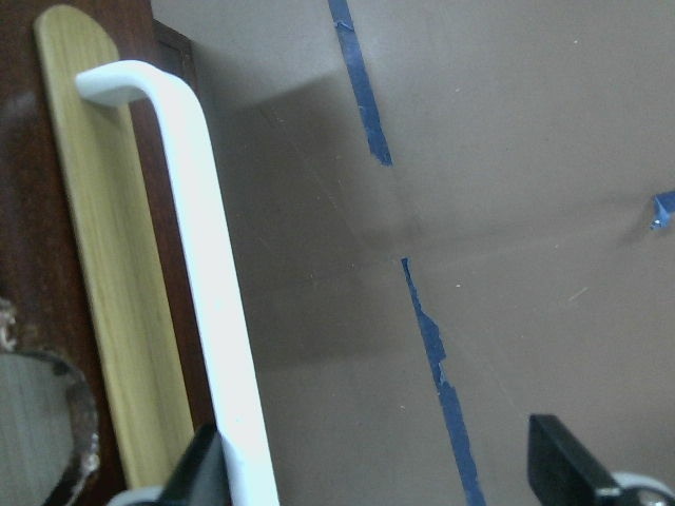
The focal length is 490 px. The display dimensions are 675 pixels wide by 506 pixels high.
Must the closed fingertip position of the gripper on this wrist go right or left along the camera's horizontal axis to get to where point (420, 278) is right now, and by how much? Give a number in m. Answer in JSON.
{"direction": "right", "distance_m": 0.031}

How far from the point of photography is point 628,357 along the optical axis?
0.785 feet

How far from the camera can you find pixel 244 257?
0.999 ft

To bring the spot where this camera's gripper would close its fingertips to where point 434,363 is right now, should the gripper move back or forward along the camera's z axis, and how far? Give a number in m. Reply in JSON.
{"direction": "forward", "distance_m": 0.111}

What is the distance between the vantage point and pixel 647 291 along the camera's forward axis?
0.234 meters

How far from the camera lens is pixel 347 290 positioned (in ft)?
0.932

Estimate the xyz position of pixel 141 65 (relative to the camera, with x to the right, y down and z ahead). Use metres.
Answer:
(-0.058, -0.053, 0.139)

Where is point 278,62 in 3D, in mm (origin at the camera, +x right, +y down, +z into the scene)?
(-38, -110, 286)

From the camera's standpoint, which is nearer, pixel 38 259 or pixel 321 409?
pixel 38 259

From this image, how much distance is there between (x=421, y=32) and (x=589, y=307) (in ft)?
0.545

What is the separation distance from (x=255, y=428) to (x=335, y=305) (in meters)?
0.160

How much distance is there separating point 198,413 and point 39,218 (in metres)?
0.075

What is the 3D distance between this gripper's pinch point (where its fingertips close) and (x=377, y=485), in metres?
0.152

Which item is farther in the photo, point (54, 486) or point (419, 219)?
point (419, 219)

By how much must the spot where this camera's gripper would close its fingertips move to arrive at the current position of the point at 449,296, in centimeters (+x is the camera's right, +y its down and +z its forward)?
(4.7, -3.4, 10.6)

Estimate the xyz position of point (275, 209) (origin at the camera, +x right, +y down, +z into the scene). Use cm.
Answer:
(-4.1, -2.4, 29.5)

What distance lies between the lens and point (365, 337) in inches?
11.14

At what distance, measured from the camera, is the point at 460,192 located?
25.8 centimetres

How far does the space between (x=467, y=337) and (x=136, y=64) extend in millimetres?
204

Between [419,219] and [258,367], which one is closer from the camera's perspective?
[419,219]

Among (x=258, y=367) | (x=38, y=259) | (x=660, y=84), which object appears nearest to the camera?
(x=38, y=259)

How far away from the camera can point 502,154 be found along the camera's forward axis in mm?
250

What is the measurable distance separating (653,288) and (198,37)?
0.951 feet

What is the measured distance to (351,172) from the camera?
0.909ft

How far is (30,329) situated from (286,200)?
0.597 feet

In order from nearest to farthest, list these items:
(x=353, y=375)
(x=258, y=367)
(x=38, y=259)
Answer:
1. (x=38, y=259)
2. (x=353, y=375)
3. (x=258, y=367)

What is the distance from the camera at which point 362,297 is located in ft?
0.924
